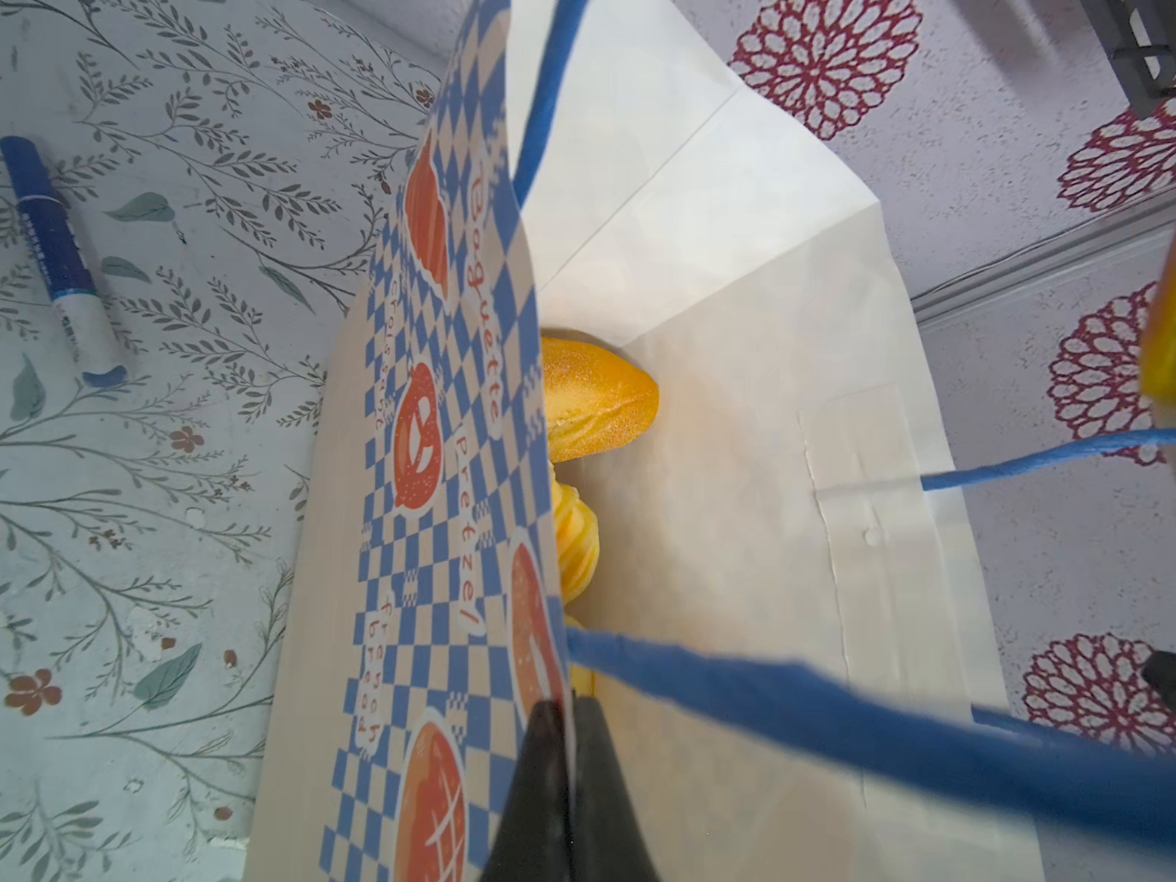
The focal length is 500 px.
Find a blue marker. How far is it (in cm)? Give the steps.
Pixel: (59, 255)
Endpoints: (11, 136), (111, 386)
Size in the image = √((111 − 11)² + (386 − 136)²) = 269 px
True size ≈ 13.4 cm
Depth = focal length × true size ÷ size in the image = 500 × 13.4 ÷ 269 = 24.9 cm
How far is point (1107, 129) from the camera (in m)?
0.510
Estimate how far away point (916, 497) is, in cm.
19.2
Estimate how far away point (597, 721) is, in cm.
8.4
